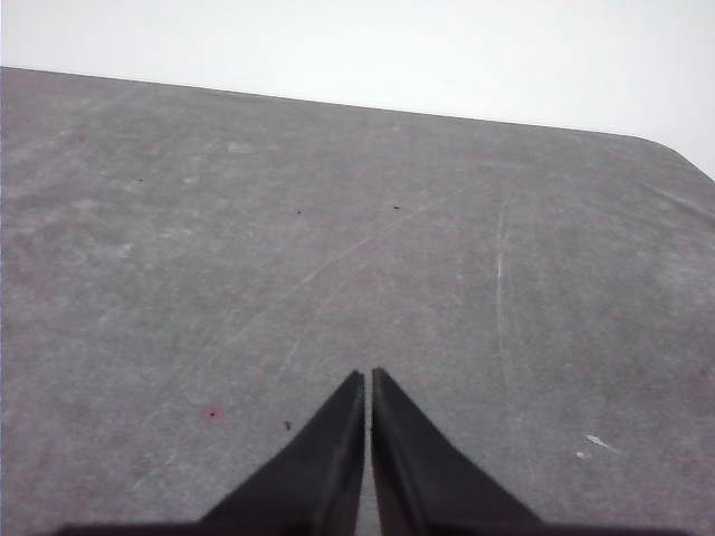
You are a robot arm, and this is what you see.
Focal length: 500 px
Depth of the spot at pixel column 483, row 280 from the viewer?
371 millimeters
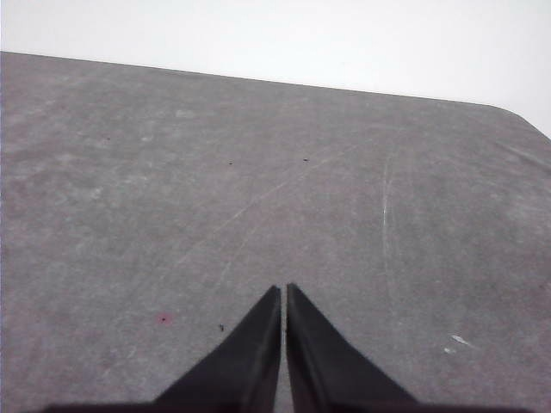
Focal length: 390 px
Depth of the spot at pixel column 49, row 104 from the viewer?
508 millimeters
